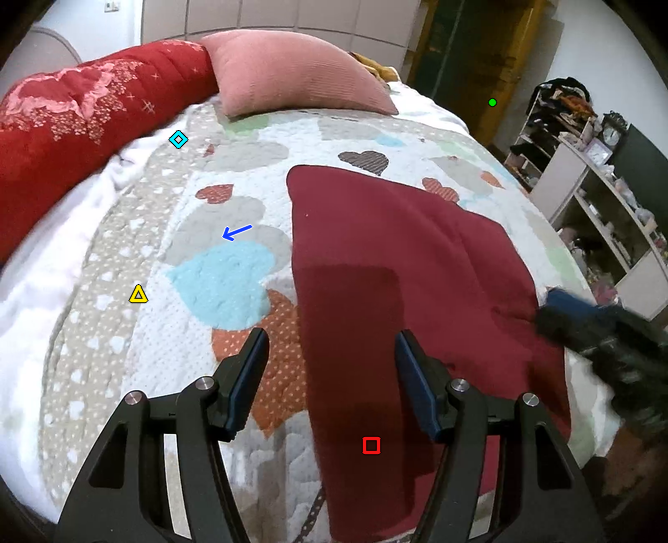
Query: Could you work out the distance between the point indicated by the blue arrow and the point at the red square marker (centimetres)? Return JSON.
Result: {"estimate_cm": 20.4}
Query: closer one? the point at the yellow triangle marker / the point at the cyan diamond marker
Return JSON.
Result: {"estimate": "point at the yellow triangle marker"}
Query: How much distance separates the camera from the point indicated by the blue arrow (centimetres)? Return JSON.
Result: {"estimate_cm": 22.2}
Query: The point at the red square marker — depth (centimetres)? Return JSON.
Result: {"estimate_cm": 10.0}
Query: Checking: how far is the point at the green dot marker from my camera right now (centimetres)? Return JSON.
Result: {"estimate_cm": 174.5}
